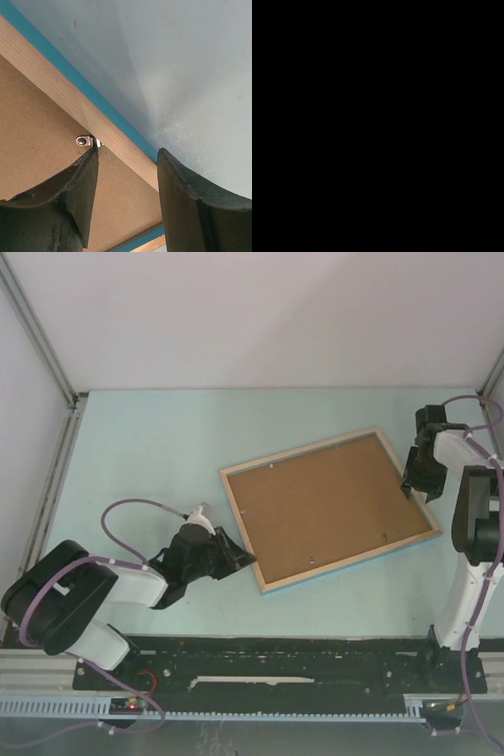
Would lining up on the wood rail near (x=46, y=79) mean heading right?
Answer: no
find the forward offset of the wood rail near (x=46, y=79) from the fingertips along the gripper's pointing direction
Answer: 1.0 cm
